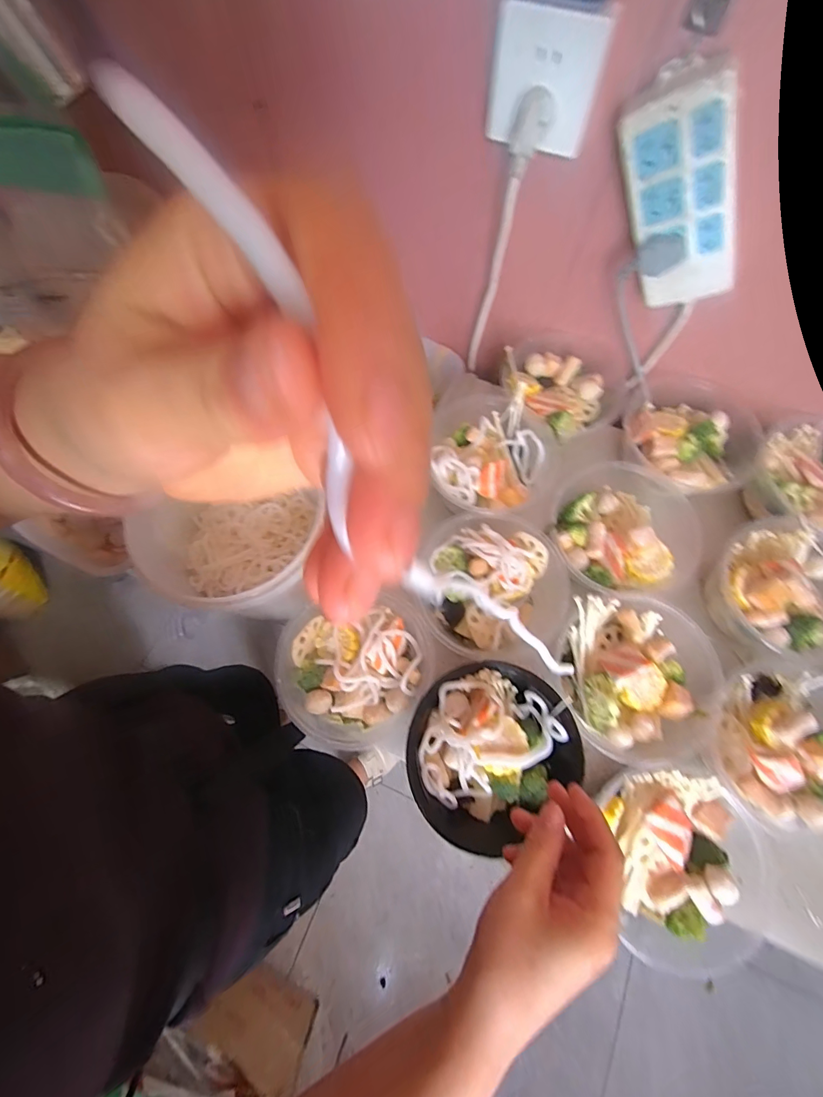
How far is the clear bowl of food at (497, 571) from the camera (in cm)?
48.7
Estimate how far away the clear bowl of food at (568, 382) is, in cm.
56.4
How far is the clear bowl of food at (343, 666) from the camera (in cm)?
45.8
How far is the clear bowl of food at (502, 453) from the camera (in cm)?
53.0
